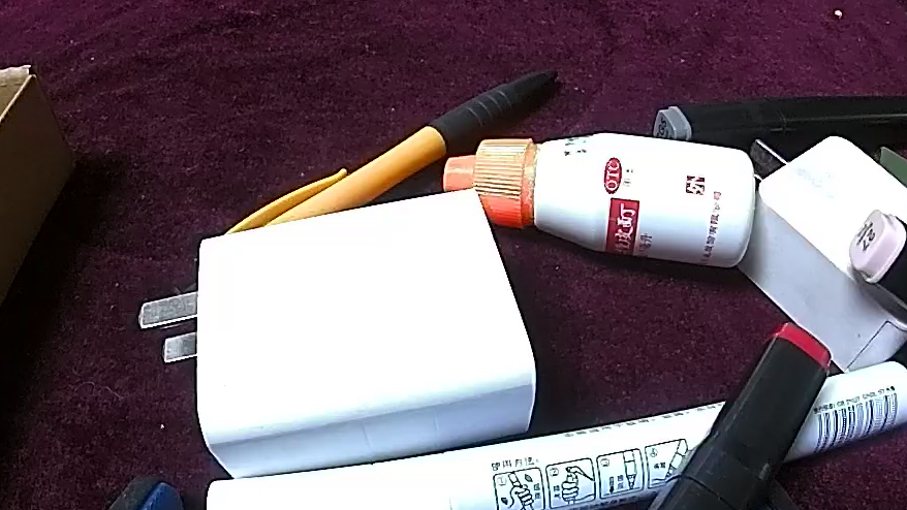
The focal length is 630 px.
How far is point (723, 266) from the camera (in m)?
0.133
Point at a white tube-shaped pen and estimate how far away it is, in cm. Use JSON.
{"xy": [512, 482], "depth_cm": 10.4}
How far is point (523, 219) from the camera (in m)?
0.140
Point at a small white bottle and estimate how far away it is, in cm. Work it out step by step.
Location: (610, 194)
Endpoints: (591, 250), (607, 134)
Size in pixels = sqrt((607 - 591)^2 + (250 - 134)^2) = 117 px
Actual size ≈ 2.6 cm
Distance = focal length * actual size / size in pixels = 630 * 2.6 / 117 = 14.0 cm
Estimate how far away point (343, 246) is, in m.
0.115
